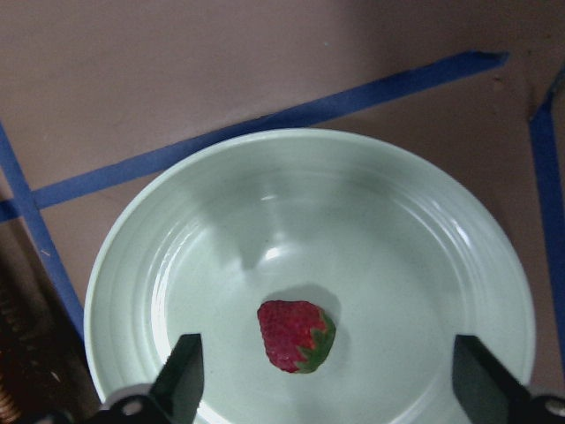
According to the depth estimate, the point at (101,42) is eighteen centimetres from the camera.
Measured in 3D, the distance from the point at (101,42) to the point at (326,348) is seventeen centimetres.
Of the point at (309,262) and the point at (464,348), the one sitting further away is the point at (309,262).
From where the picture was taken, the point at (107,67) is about eighteen centimetres away.
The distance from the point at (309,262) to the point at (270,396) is eight centimetres.
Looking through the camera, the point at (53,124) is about nineteen centimetres away.
